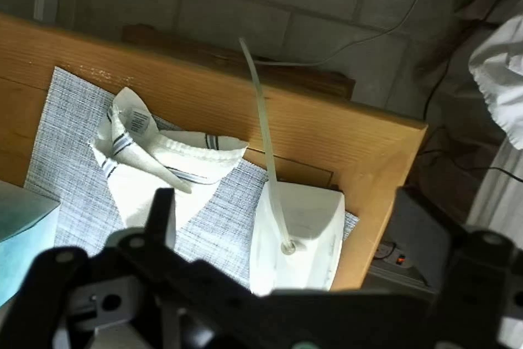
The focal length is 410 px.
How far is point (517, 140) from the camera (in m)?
0.616
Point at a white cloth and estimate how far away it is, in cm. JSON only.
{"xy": [151, 159], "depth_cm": 49.1}
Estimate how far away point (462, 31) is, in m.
1.009
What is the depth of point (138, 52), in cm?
51.7
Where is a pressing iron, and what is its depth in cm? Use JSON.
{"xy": [298, 223], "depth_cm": 41.2}
